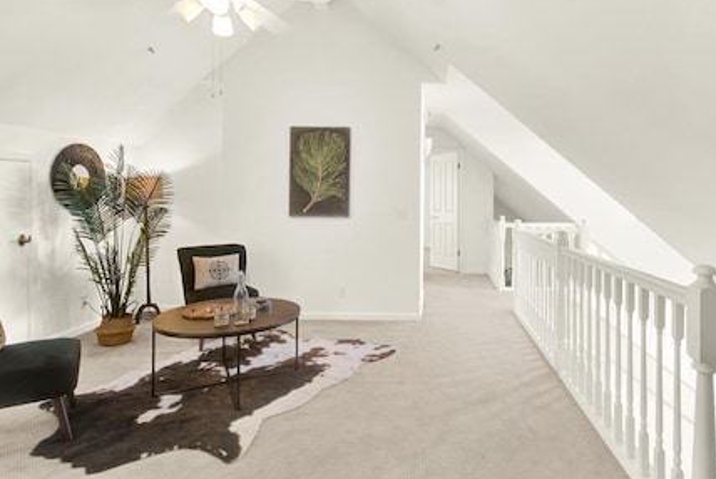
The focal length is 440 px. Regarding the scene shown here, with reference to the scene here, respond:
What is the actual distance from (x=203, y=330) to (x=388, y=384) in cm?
121

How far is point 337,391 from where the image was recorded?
2.98 metres

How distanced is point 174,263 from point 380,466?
12.0 ft

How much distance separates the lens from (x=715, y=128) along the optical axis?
1436mm

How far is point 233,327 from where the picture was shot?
9.52 feet

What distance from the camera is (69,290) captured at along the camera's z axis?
4.52m

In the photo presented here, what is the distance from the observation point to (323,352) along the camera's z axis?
12.1 ft

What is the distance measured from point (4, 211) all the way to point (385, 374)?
316 cm

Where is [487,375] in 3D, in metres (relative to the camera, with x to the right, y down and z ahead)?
(0.93, 0.95, 3.07)

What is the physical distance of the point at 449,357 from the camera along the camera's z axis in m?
3.47

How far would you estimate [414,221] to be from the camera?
4452 millimetres

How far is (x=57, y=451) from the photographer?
2.51m

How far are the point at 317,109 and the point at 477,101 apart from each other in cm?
192

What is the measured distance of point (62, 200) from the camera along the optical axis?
4.20 metres

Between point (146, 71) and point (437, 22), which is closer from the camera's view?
point (437, 22)

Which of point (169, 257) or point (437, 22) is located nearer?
point (437, 22)

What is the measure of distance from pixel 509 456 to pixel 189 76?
4343 mm

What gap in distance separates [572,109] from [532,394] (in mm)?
1770

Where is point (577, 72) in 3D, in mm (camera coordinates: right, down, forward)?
(1085, -819, 1960)

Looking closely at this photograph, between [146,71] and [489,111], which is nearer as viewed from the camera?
[146,71]

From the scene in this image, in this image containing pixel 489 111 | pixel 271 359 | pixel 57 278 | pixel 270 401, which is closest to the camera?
pixel 270 401

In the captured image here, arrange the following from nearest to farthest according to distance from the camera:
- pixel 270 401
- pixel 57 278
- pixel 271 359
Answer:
pixel 270 401 → pixel 271 359 → pixel 57 278

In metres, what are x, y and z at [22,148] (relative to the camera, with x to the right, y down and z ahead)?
(-2.63, -0.76, 3.97)
